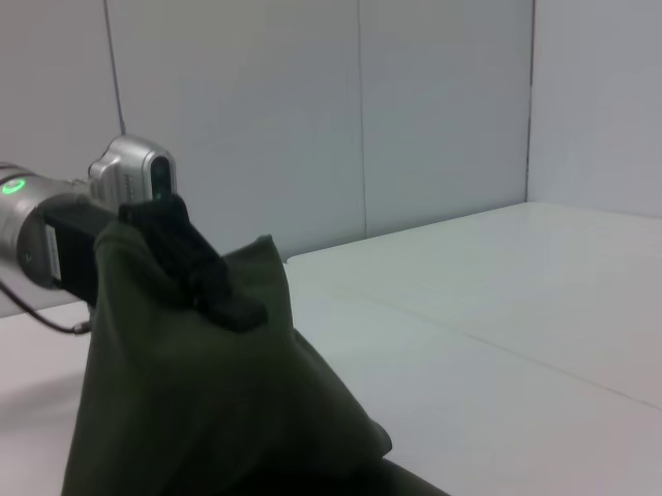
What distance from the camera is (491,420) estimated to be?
47.8 centimetres

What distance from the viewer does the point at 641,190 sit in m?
1.078

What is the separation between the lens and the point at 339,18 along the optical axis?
3.184 ft

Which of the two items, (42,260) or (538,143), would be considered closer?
(42,260)

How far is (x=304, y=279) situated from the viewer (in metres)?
0.871

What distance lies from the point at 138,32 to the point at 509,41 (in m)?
0.691

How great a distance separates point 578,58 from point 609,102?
0.335 feet

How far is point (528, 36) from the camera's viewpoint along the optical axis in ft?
3.928

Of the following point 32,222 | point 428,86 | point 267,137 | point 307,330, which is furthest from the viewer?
point 428,86

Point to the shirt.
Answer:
(207, 414)

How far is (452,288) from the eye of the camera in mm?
789

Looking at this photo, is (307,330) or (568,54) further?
(568,54)

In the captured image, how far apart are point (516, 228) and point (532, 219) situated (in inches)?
2.96

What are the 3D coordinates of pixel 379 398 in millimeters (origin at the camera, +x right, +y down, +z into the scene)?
(35, 123, 520)

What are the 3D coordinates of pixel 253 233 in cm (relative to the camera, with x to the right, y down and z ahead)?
(-12.7, -2.6, 96.1)

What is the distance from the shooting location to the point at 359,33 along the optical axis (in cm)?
99.5

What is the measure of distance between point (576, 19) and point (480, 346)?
76.8cm

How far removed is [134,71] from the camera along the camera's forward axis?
0.815 meters
